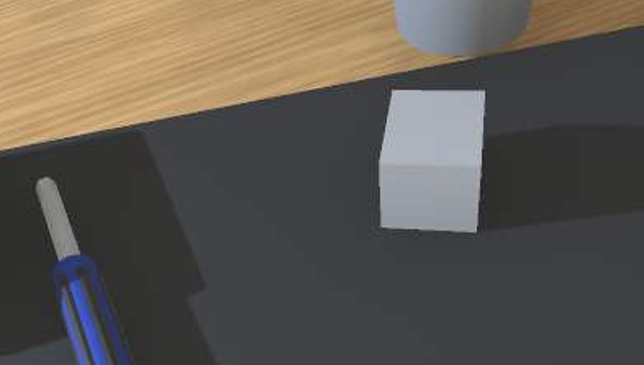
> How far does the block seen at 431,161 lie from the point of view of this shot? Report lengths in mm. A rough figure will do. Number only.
279
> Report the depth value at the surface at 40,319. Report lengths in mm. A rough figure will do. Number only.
275
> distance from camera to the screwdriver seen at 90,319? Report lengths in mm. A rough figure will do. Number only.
253
